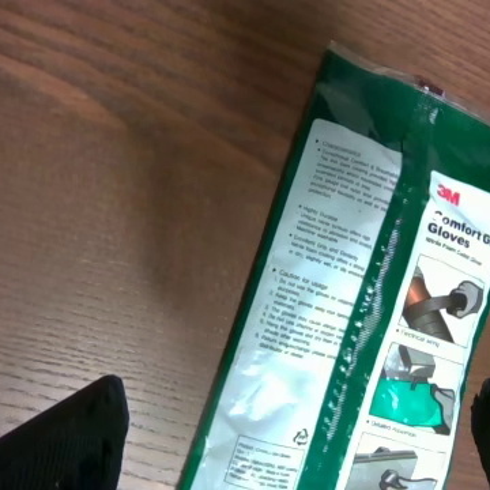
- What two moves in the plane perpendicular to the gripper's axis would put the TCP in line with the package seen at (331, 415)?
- 18 millimetres to the right; 99 millimetres down.
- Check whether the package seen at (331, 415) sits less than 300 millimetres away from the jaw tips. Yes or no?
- Yes.
